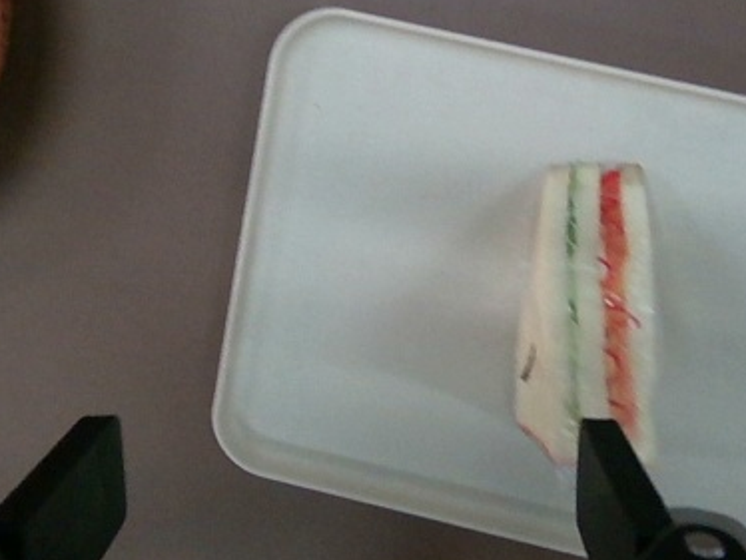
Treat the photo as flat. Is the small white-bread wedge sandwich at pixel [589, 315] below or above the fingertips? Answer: above
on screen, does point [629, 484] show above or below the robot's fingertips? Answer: below
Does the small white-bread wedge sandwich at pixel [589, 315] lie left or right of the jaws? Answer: right
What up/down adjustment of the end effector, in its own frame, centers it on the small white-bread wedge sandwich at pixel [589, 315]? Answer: down by 50 mm
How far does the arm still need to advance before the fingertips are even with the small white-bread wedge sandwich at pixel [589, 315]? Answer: 210 mm
